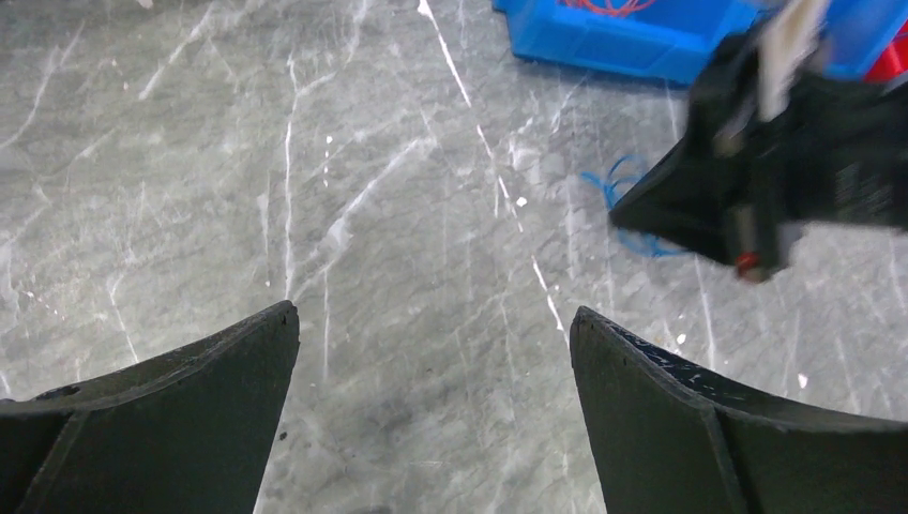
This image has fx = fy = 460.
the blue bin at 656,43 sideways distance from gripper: Right by 147mm
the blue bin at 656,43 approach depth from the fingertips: 241mm
